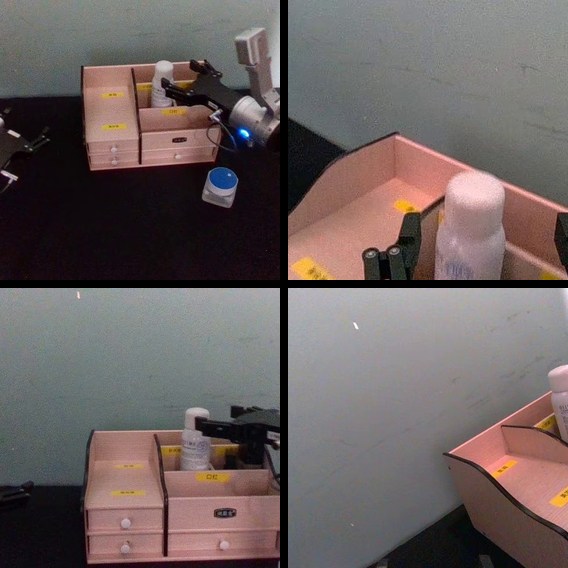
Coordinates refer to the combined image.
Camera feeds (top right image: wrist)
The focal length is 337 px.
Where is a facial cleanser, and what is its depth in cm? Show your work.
Location: (470, 242)
Endpoints: (437, 234), (505, 236)
Size in the image = √((505 − 437)² + (236 − 234)²) = 68 px
Actual size ≈ 4.2 cm
Depth = focal length × actual size / size in the image = 337 × 4.2 / 68 = 20.8 cm
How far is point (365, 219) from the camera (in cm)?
32.2
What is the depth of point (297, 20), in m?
0.579
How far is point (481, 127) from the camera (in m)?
0.405
